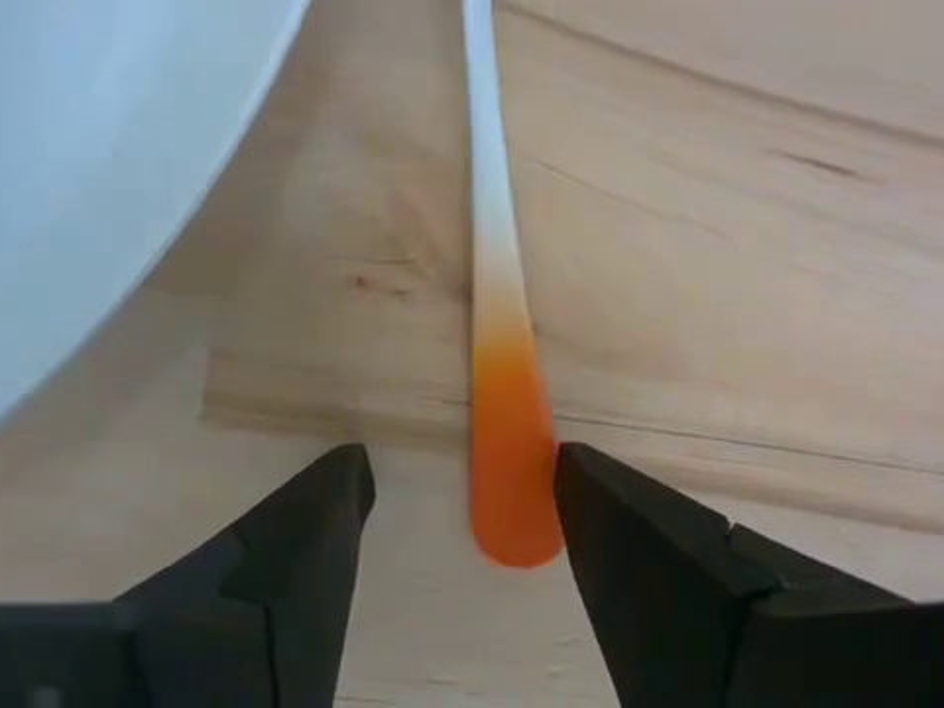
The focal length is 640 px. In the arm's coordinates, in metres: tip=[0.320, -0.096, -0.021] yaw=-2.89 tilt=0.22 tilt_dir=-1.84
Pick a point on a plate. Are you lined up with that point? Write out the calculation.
Plate: at (4, 134)
Spot straight below the gripper: (458, 466)
Error right in the image ≈ -0.066 m
Error up in the image ≈ 0.052 m
Image right, in the arm's axes = (cos(yaw), sin(yaw)) = (cos(-2.89), sin(-2.89)) = (-0.969, -0.249)
Image up, in the arm's axes = (-sin(yaw), cos(yaw)) = (0.249, -0.969)
Move = error right × image right + error up × image up = -0.066 × (-0.969, -0.249) + 0.052 × (0.249, -0.969) = (0.077, -0.034) m
Goal = tip + move = (0.320, -0.096) + (0.077, -0.034) = (0.397, -0.130) m
Length of the move = √(0.077² + (-0.034)²) = 0.084 m
Lined up (within 0.02 m)? 0.084 ≥ 0.02, so no
